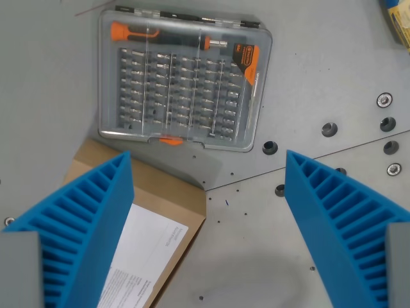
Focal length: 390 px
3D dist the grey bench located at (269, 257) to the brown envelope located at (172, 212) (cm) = 17.9
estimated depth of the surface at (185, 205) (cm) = 42.4
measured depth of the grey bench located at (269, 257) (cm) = 52.6
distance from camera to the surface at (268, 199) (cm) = 48.7
